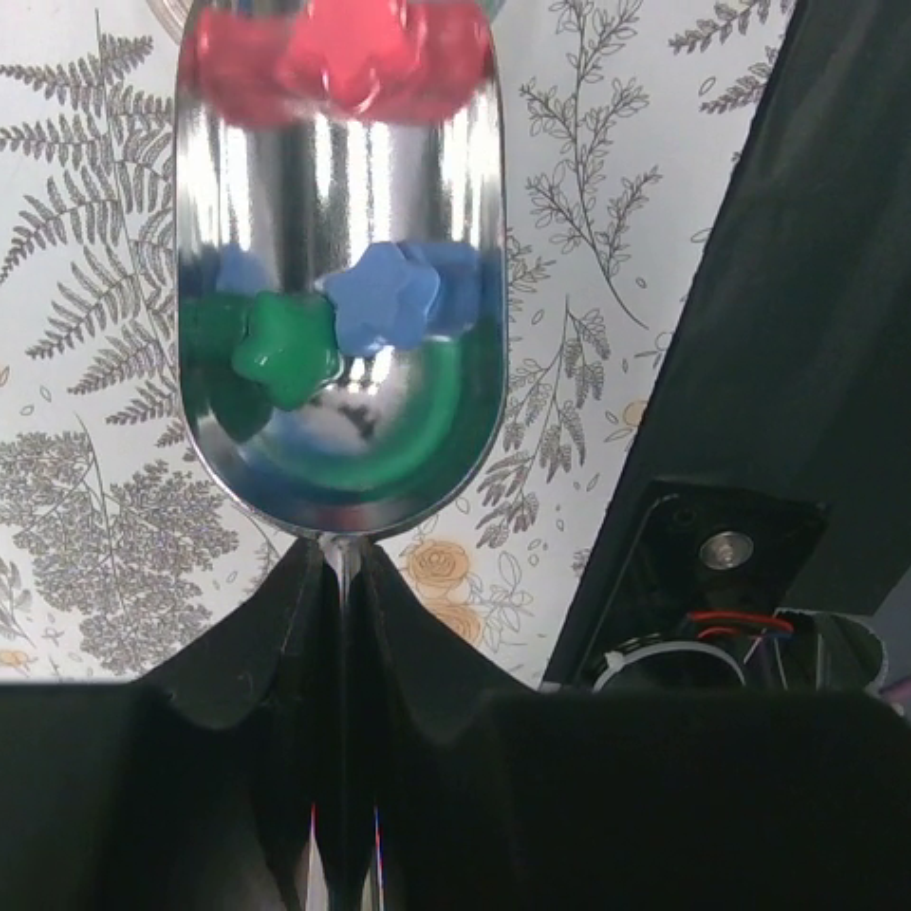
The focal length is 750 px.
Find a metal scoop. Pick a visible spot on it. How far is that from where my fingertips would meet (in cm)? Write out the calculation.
Where the fingertips would meet: pixel (338, 552), depth ≈ 14.9 cm
Metal scoop: pixel (295, 181), depth ≈ 12.0 cm
Ahead = object depth − fingertip depth = 12.0 − 14.9 = -2.9 cm
Right of the fingertips ≈ -0.7 cm
Down from the fingertips ≈ -6.4 cm
Total distance = √(ahead² + right² + down²) = √((-2.9)² + (-0.7)² + (-6.4)²) = 7.1 cm
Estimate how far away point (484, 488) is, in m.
0.29
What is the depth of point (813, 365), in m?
0.25
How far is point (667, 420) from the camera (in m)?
0.27
